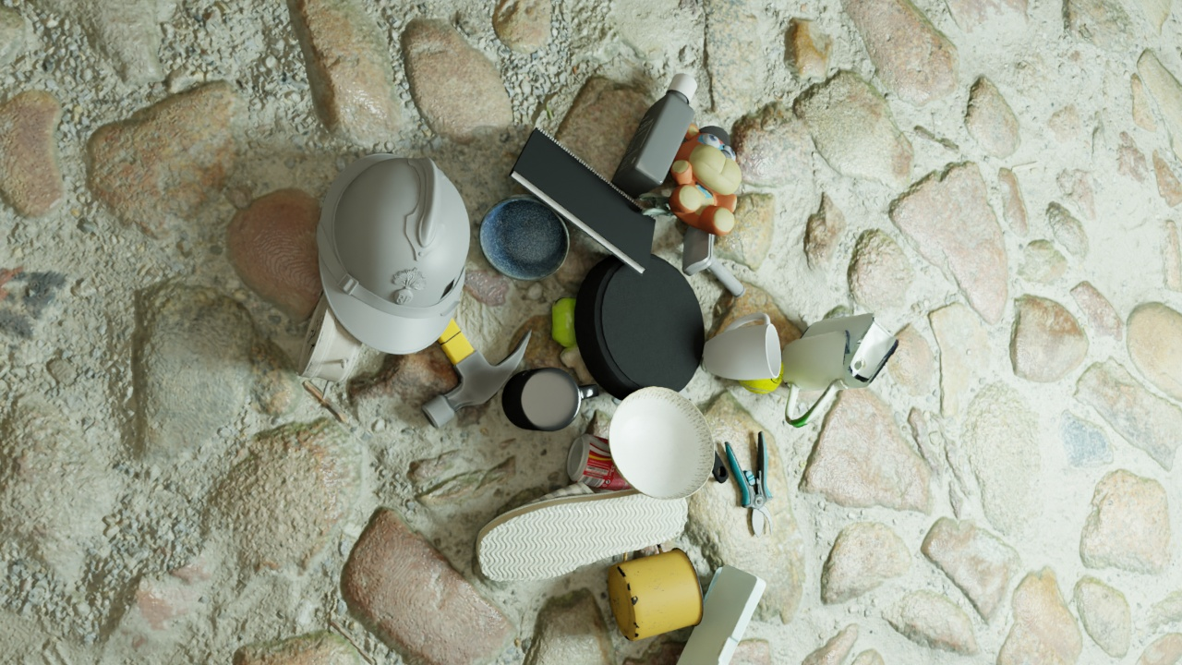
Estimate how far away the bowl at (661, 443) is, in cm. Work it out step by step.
Opposite edges: (661, 387), (661, 499)
Real size ≈ 14.0 cm
Size in the image = 499 - 387 = 112 px
Focal length ≈ 850 px
Distance from the camera = focal length × real size / size in the image = 850 × 14.0 / 112 = 106.2 cm
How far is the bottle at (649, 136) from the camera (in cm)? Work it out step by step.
Opposite edges: (690, 75), (630, 195)
Real size ≈ 18.4 cm
Size in the image = √((690 - 630)² + (195 - 75)²) = 134 px
Distance from the camera = focal length × real size / size in the image = 850 × 18.4 / 134 = 116.7 cm
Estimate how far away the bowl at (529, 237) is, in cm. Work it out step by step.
Opposite edges: (479, 237), (569, 237)
Real size ≈ 11.5 cm
Size in the image = 569 - 479 = 90 px
Distance from the camera = focal length × real size / size in the image = 850 × 11.5 / 90 = 108.6 cm
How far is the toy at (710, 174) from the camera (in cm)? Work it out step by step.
Opposite edges: (709, 126), (709, 234)
Real size ≈ 14.8 cm
Size in the image = 234 - 126 = 108 px
Distance from the camera = focal length × real size / size in the image = 850 × 14.8 / 108 = 116.5 cm
